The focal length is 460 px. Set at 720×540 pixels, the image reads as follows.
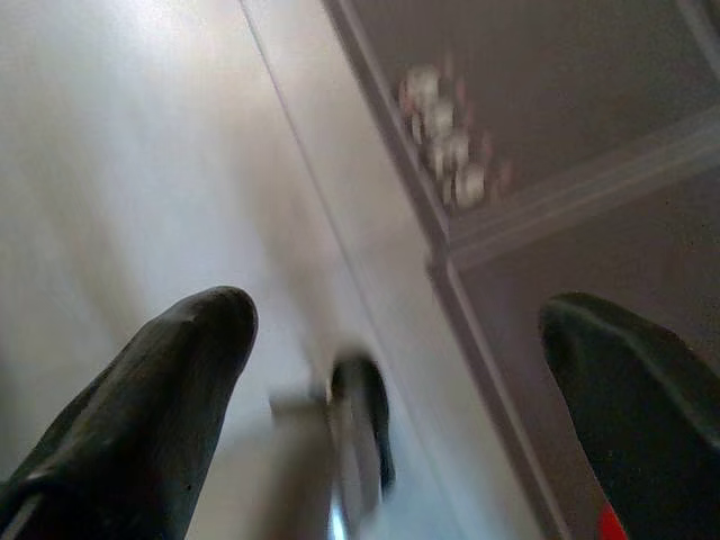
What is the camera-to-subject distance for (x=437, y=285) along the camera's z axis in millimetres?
588

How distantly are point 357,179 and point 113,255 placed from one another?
34.6cm

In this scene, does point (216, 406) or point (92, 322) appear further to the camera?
point (92, 322)

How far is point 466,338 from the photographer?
0.58 metres

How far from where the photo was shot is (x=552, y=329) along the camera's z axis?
96 millimetres

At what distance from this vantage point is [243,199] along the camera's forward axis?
60.6 cm

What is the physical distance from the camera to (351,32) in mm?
578

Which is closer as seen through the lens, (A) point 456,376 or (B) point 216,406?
(B) point 216,406

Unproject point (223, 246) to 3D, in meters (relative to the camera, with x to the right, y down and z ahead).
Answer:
(-0.183, -0.024, 0.610)

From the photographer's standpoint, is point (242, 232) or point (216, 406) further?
point (242, 232)

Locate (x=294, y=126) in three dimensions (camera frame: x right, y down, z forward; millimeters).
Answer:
(-86, -181, 595)

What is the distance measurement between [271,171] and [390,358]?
29.1cm

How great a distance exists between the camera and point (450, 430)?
0.59 m

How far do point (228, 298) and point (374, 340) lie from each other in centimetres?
51.5

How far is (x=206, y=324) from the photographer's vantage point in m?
0.08

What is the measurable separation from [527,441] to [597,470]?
552 mm

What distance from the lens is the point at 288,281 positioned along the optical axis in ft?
2.00

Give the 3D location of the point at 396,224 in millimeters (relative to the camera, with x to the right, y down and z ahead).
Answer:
(47, -52, 589)

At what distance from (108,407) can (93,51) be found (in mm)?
708

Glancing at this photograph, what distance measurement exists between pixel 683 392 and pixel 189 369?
0.07 metres

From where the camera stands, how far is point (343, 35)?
0.58 metres
